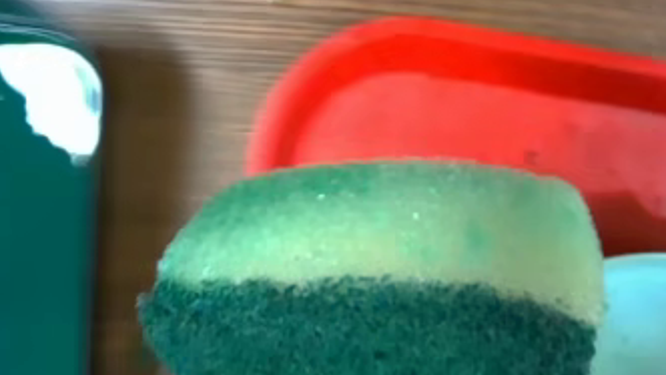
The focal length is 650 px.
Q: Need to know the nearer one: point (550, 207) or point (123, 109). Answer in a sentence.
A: It looks like point (550, 207) is nearer.
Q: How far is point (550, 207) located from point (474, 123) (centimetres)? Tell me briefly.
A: ~14.0 cm
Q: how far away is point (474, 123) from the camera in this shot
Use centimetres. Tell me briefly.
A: Depth: 21.3 cm.
